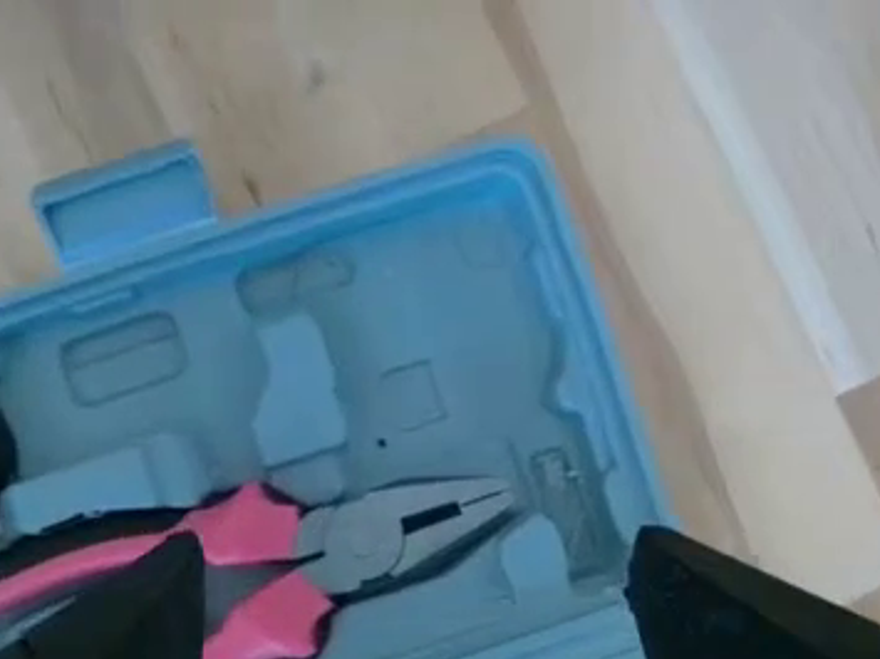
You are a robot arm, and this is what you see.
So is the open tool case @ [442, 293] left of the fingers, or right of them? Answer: right
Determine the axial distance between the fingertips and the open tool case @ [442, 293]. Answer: 117 millimetres
